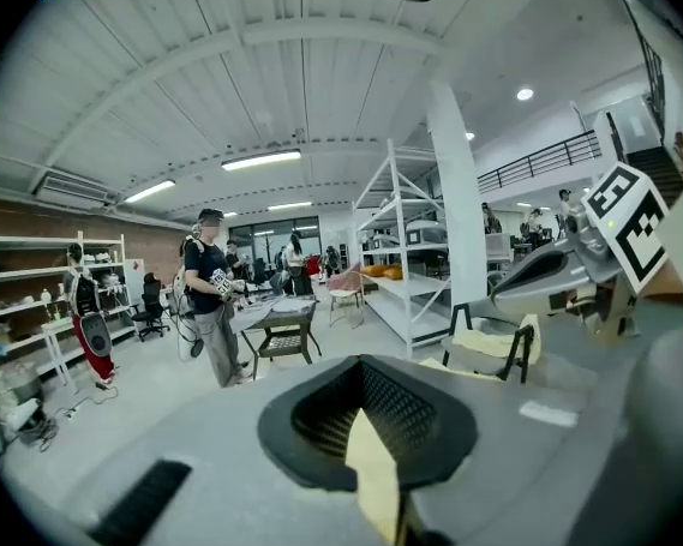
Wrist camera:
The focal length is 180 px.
Question: Determine whether the small table near column 282, row 333 is positioned at a distance of less than 8 feet from the camera. Write 1 for yes and 0 for no.
Answer: 1

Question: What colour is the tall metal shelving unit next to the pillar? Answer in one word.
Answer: White

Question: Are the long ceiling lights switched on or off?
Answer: The long ceiling lights are switched on.

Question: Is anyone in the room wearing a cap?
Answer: Yes, the person standing by the table on the left is wearing a cap.

Question: Determine the additional camera distance of the surface at column 513, row 172 over the surface at column 223, row 286. In feet, please. A rough figure will do.
Answer: 10 feet.

